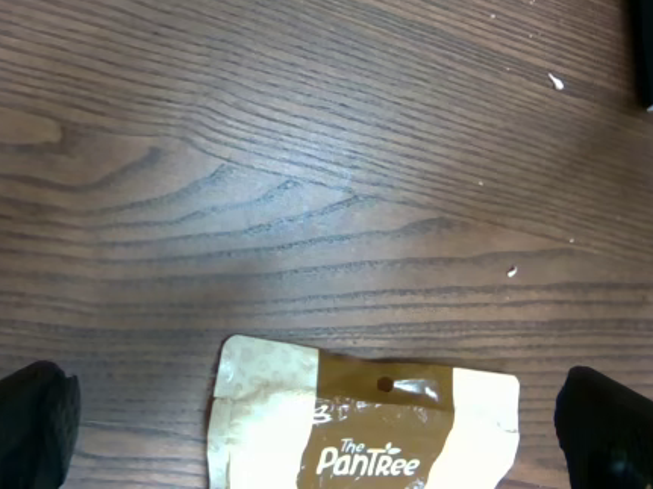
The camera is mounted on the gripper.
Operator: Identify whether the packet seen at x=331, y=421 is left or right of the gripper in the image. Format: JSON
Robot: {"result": "right"}
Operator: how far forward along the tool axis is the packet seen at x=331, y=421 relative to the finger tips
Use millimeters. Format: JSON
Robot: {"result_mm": 85}
